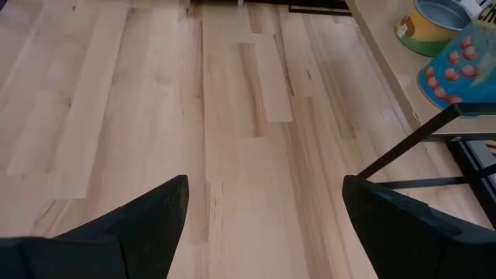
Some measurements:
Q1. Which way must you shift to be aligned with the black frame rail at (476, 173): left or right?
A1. Right

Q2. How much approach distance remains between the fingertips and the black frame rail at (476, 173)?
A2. 9.0 inches

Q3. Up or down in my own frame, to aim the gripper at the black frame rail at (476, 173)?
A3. Down

